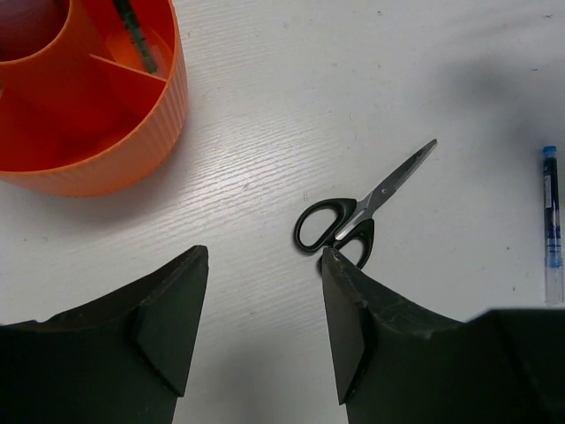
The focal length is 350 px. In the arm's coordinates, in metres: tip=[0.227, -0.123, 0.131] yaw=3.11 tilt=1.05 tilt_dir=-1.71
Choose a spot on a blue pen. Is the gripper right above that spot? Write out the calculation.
Blue pen: pixel (553, 260)
Spot straight below the gripper: (242, 261)
Error right in the image: about 0.274 m
Error up in the image: about 0.002 m
Image right, in the arm's axes = (cos(yaw), sin(yaw)) = (cos(3.11), sin(3.11)) = (-1.000, 0.032)
Image up, in the arm's axes = (-sin(yaw), cos(yaw)) = (-0.032, -1.000)
Move = error right * image right + error up * image up = 0.274 * (-1.000, 0.032) + 0.002 * (-0.032, -1.000) = (-0.274, 0.007) m
Target = tip + move = (0.227, -0.123) + (-0.274, 0.007) = (-0.047, -0.116) m
Length of the move = sqrt((-0.274)^2 + 0.007^2) = 0.274 m
Lined up (within 0.02 m)? 0.274 >= 0.02, so no
